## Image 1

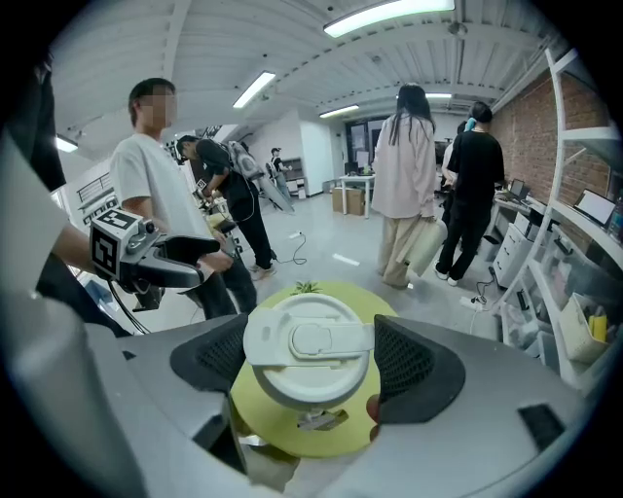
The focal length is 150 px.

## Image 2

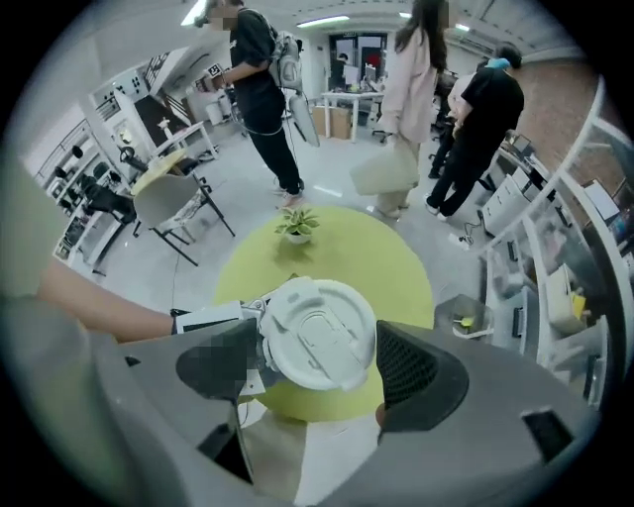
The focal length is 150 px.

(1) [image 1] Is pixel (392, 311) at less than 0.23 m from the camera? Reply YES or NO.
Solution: NO
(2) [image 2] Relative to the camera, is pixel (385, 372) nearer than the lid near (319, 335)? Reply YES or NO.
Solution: YES
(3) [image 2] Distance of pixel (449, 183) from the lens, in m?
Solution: 0.98
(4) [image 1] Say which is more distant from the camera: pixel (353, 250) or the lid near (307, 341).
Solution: pixel (353, 250)
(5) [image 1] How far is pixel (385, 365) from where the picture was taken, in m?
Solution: 0.06
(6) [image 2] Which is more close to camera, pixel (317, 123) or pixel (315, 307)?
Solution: pixel (315, 307)
